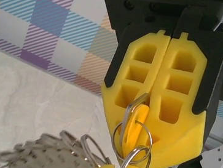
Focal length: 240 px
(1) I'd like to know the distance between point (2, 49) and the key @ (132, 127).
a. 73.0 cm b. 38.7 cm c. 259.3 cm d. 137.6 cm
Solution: a. 73.0 cm
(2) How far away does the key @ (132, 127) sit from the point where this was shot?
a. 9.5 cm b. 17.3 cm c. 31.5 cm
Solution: a. 9.5 cm
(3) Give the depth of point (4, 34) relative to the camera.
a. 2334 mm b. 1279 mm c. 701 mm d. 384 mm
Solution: c. 701 mm
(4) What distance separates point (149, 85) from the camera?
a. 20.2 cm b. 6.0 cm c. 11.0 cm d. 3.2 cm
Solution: c. 11.0 cm
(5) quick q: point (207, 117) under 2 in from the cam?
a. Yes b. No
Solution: b. No
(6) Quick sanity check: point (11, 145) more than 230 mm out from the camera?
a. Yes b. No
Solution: a. Yes
